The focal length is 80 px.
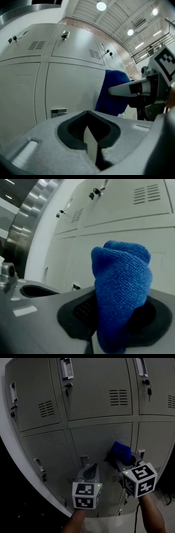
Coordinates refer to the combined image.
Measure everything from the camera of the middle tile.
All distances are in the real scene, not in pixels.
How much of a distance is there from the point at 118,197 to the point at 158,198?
11.9cm

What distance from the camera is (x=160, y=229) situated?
95mm

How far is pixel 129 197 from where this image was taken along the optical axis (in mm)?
148

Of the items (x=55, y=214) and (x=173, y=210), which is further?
(x=55, y=214)

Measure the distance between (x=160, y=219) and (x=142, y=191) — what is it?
4.22 inches

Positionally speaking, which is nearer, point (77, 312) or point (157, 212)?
point (77, 312)

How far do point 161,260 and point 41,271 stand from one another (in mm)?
601

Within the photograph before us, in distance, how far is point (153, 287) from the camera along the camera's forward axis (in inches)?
4.15

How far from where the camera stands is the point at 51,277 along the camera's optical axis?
40.9cm

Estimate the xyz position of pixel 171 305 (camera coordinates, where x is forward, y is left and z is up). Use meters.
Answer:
(0.044, -0.060, -0.036)

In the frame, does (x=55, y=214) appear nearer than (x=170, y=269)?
No

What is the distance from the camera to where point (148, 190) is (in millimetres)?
108

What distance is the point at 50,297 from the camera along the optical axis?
0.08 m

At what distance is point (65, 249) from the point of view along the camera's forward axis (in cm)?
33.9

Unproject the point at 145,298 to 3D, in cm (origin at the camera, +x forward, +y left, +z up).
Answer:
(5.8, -4.4, -3.0)

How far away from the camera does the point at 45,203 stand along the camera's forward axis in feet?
1.46

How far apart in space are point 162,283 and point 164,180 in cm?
24.0

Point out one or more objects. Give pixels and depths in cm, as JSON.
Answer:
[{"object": "cloth", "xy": [121, 286], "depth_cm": 5.8}]
